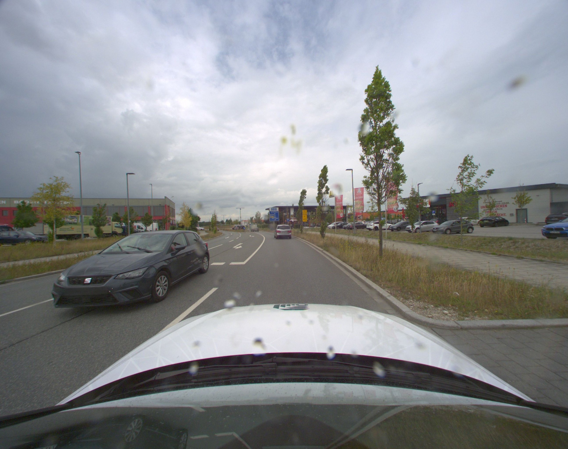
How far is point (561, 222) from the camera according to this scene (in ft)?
43.3

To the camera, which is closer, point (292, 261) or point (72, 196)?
point (292, 261)

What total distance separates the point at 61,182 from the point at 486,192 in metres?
57.3

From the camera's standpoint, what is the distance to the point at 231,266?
795 cm

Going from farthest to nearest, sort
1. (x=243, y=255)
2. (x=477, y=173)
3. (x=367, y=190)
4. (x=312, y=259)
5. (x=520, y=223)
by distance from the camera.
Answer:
(x=520, y=223)
(x=477, y=173)
(x=243, y=255)
(x=312, y=259)
(x=367, y=190)

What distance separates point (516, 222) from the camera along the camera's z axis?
34889 mm

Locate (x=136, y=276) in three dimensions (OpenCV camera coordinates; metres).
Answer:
(-2.81, 0.97, 3.93)

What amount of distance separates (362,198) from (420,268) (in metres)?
25.4

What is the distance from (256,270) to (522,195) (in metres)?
41.9

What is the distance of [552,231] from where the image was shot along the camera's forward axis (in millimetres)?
13283

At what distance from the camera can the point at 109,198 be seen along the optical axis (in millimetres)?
68863

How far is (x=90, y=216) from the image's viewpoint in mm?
30067

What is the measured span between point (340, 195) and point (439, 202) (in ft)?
82.6

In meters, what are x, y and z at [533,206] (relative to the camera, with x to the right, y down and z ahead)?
(38.17, -2.52, 33.00)

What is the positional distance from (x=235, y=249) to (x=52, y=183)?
48.9 feet

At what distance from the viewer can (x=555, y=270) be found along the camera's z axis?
214 inches

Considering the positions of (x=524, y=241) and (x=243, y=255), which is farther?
(x=524, y=241)

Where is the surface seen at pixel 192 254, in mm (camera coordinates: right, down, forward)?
(-2630, 850, 5832)

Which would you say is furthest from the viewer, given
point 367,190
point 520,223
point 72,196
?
point 520,223

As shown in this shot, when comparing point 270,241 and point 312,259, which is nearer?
point 312,259

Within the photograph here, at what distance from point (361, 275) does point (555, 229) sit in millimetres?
16141

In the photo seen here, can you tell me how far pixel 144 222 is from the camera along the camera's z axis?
4084 centimetres

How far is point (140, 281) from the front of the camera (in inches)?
153
